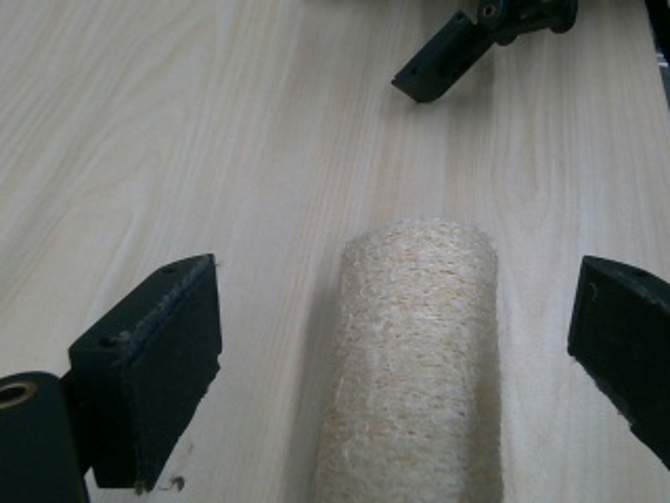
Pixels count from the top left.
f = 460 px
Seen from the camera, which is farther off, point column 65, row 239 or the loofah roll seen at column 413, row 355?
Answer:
point column 65, row 239
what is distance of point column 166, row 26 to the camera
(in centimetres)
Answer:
24.5
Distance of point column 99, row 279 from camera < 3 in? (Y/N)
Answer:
N
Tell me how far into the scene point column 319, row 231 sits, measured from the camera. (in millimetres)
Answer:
183
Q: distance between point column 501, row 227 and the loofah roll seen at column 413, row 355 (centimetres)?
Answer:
9.4
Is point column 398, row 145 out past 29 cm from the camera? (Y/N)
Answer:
N
